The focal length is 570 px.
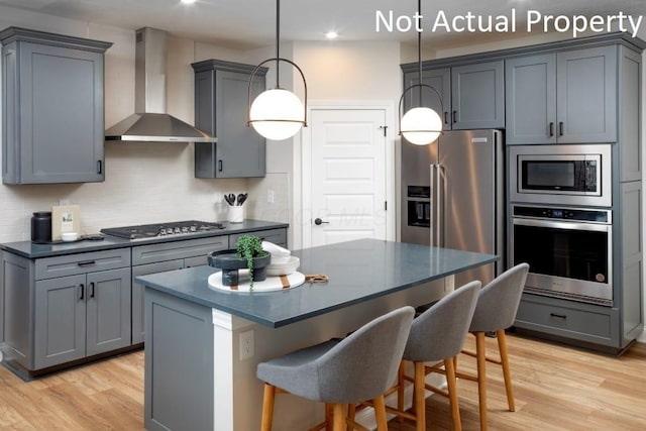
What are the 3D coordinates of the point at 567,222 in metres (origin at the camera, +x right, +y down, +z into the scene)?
(1.91, 0.06, 4.41)

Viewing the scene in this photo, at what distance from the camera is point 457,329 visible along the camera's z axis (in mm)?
2666

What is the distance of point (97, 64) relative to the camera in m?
4.25

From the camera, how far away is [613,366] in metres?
4.10

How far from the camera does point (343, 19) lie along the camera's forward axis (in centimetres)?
455

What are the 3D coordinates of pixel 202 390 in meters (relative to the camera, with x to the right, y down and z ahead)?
(-0.55, 0.80, 2.58)

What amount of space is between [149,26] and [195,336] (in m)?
3.14

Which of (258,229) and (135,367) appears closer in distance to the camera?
(135,367)

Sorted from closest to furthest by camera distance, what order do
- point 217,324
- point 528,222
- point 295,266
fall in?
point 217,324
point 295,266
point 528,222

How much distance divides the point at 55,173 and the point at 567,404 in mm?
3803

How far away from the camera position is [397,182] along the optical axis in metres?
5.37

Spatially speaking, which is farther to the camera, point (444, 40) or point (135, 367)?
point (444, 40)

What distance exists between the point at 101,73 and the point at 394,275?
279 cm

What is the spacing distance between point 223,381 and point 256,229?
2727 mm

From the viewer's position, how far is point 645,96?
178 inches

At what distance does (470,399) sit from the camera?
3.53 metres

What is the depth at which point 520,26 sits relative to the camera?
15.8 ft

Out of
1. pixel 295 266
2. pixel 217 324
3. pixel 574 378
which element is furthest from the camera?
pixel 574 378

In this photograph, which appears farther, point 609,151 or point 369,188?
point 369,188

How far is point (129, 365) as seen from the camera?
4141 mm

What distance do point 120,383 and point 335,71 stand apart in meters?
3.26

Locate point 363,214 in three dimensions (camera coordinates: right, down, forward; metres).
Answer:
(0.39, -0.01, 5.37)

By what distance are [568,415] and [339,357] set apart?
1962mm
